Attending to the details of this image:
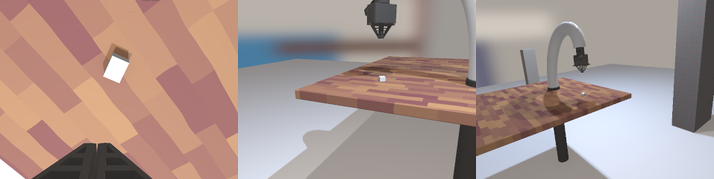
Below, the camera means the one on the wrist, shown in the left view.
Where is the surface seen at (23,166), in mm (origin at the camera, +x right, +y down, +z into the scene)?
(-141, 113, 305)

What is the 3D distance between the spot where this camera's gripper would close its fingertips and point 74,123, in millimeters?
176

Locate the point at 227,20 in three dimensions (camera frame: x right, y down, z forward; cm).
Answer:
(11.5, -7.3, 21.9)

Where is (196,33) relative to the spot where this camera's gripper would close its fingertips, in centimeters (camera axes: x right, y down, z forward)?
(9.5, -9.2, 12.0)

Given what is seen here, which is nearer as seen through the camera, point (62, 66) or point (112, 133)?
point (62, 66)

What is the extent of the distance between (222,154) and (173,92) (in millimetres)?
125

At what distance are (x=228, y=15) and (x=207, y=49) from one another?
39 mm

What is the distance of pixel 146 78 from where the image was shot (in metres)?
0.247

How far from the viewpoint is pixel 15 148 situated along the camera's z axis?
29.2 centimetres

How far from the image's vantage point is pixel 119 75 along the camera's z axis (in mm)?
230

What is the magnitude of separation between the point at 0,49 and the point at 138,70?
0.158 m

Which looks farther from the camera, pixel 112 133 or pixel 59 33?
pixel 112 133

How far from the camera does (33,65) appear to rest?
0.242 m

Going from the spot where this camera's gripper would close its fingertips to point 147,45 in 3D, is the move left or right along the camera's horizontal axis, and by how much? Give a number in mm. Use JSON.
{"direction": "right", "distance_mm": 43}

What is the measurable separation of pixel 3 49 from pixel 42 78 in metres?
0.052

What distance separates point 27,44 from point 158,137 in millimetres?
202

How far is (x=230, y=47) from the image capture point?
9.10 inches

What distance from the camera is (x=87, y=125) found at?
27.5 cm

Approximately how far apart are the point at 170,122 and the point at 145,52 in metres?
0.100

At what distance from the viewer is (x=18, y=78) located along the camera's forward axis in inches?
9.78

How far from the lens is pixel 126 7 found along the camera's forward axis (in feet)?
0.705

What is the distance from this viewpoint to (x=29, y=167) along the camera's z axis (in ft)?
1.005

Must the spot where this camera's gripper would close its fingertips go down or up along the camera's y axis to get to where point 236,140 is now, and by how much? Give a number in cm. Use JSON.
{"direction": "down", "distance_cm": 3.8}

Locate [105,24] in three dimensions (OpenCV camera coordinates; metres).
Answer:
(-0.014, -0.070, 0.222)

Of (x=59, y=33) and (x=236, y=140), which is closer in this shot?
(x=59, y=33)
